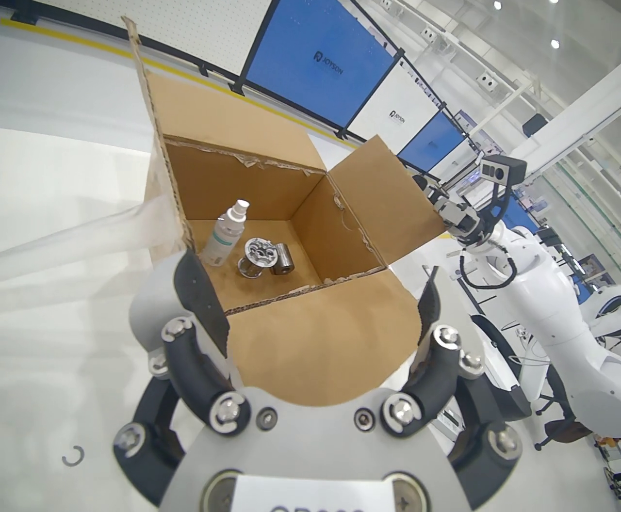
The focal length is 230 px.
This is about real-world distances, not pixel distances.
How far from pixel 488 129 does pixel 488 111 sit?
385 millimetres

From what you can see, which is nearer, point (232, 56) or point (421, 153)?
point (232, 56)

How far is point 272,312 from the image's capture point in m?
0.23

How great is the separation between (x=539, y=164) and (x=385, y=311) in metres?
6.51

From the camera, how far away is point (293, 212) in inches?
21.06

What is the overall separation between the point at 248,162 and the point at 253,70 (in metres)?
2.32

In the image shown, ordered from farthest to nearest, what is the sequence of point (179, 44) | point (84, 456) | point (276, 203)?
point (179, 44)
point (276, 203)
point (84, 456)

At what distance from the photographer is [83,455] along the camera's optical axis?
200 mm

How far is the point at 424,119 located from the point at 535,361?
3356 millimetres

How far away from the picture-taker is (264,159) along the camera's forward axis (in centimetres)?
36.9

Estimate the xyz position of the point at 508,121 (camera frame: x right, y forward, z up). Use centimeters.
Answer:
(427.9, 482.5, 300.2)

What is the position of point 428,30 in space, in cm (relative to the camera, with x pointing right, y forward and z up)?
(239.8, 457.1, 484.2)

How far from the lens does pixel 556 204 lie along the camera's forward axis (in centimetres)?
514.3

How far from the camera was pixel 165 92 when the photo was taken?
11.60 inches

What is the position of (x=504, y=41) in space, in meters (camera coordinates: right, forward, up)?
(4.009, 4.340, 4.568)

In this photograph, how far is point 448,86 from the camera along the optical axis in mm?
5252

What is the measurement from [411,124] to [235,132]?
3791 millimetres

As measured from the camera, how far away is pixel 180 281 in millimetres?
87

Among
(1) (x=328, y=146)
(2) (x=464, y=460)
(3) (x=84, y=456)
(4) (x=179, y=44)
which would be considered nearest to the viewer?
(2) (x=464, y=460)

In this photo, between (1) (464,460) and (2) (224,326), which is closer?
(1) (464,460)

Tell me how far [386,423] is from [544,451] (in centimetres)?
321.9

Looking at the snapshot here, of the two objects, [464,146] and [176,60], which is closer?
[176,60]

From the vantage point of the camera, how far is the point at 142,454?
2.25 inches
